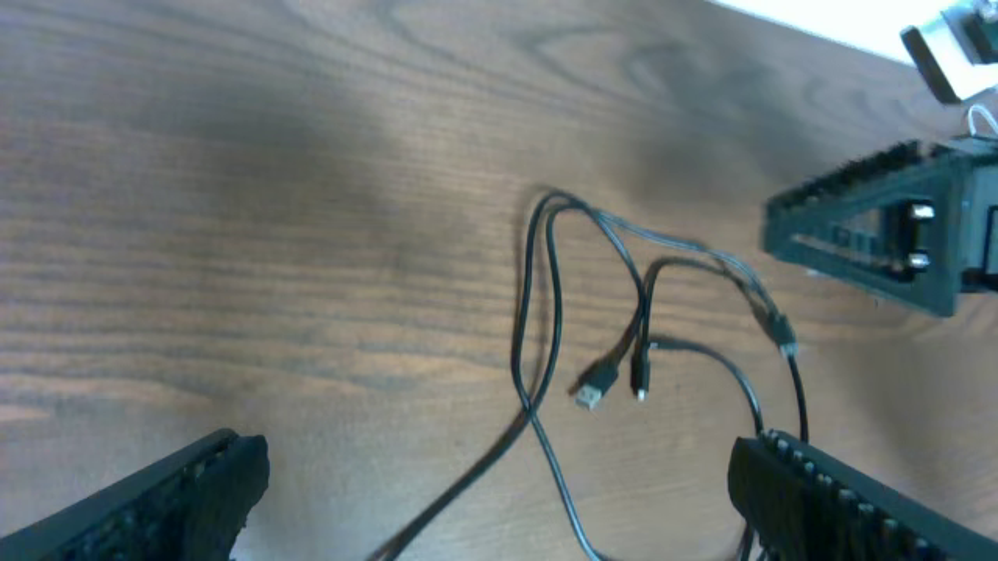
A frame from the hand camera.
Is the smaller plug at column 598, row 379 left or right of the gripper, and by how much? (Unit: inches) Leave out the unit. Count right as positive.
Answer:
2.4
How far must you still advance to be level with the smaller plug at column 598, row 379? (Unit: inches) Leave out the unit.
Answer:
7.6
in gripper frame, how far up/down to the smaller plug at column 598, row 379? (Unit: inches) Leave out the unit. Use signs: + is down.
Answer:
5.0
